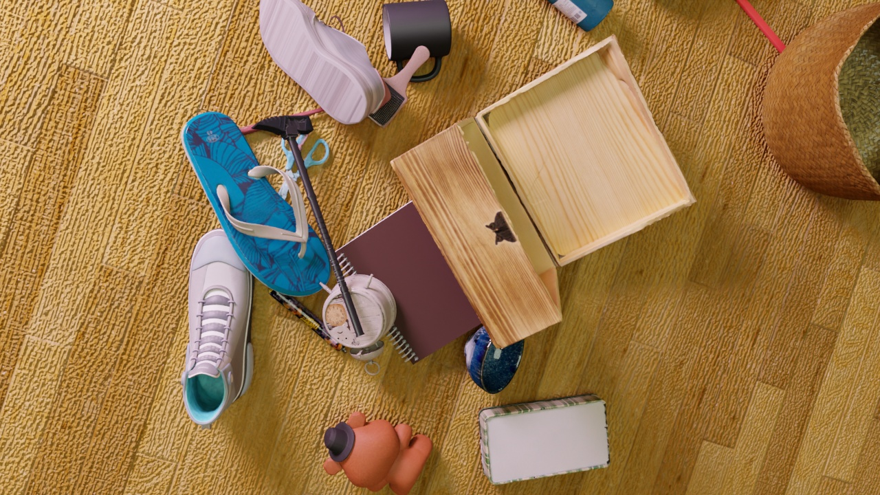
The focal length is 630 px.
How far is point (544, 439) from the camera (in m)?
0.977
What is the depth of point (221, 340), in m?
0.802
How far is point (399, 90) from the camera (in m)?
0.901
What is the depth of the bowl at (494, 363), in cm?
96.3
